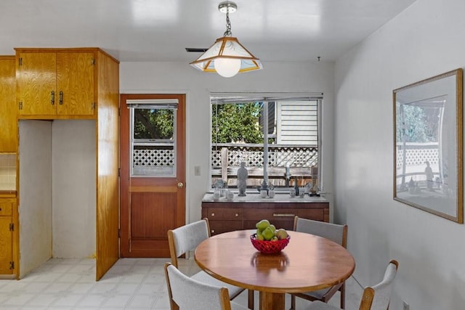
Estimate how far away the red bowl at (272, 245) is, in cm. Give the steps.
Opposite edges: (250, 240), (289, 242)
Real size ≈ 23.3 cm
Size in the image = sqrt((289 - 250)^2 + (242 - 240)^2) = 39 px
Focal length ≈ 350 px
Distance from the camera = focal length * real size / size in the image = 350 * 23.3 / 39 = 209.1 cm
